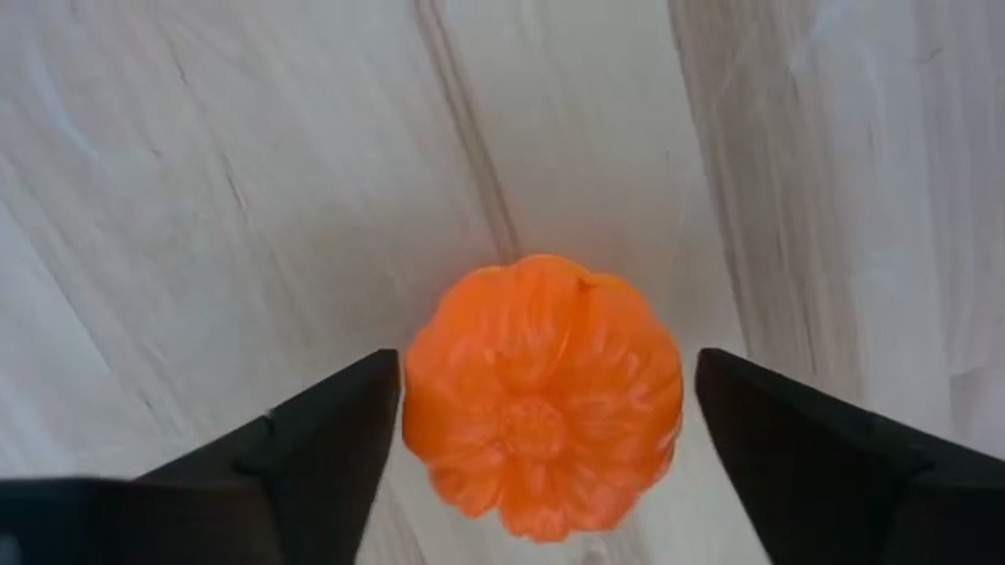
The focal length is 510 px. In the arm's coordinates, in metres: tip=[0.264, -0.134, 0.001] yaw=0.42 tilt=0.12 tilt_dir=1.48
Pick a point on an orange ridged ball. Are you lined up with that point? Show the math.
Orange ridged ball: pixel (542, 397)
Spot straight below the gripper: (553, 375)
Gap right in the picture ≈ -0.006 m
Gap up in the picture ≈ 0.008 m (as if seen from straight overhead; perspective puts the point's pixel below the landing spot)
Picture right, in the arm's axes = (cos(yaw), sin(yaw)) = (cos(0.42), sin(0.42)) = (0.913, 0.408)
Picture up, in the arm's axes = (-sin(yaw), cos(yaw)) = (-0.408, 0.913)
Move = gap right × picture right + gap up × picture up = -0.006 × (0.913, 0.408) + 0.008 × (-0.408, 0.913) = (-0.009, 0.005) m
Goal = tip + move = (0.264, -0.134) + (-0.009, 0.005) = (0.255, -0.129) m
Distance to move = √((-0.009)² + 0.005²) = 0.010 m
Lined up (within 0.02 m)? 0.010 < 0.02, so yes
